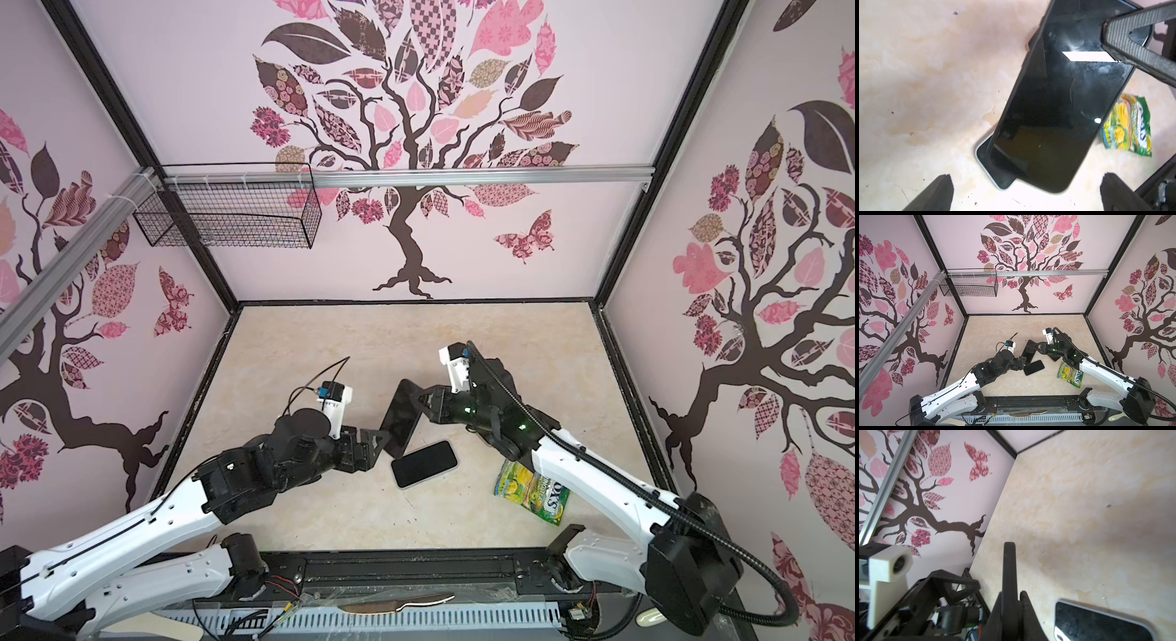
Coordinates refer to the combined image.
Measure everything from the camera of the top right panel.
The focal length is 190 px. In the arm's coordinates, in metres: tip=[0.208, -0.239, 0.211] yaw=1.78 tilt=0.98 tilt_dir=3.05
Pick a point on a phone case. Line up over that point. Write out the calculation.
Phone case: pixel (1059, 99)
Going straight down, the gripper lands at: (965, 181)
Error right in the image ≈ 0.035 m
Error up in the image ≈ 0.054 m
Image right, in the arm's axes = (cos(yaw), sin(yaw)) = (cos(1.78), sin(1.78)) = (-0.208, 0.978)
Image up, in the arm's axes = (-sin(yaw), cos(yaw)) = (-0.978, -0.208)
Move = error right · image right + error up · image up = 0.035 · (-0.208, 0.978) + 0.054 · (-0.978, -0.208) = (-0.060, 0.023) m
New position = tip + move = (0.208, -0.239) + (-0.060, 0.023) = (0.148, -0.216) m
Length of the move = √((-0.060)² + 0.023²) = 0.064 m
Already lined up (within 0.02 m)? 0.064 ≥ 0.02, so no
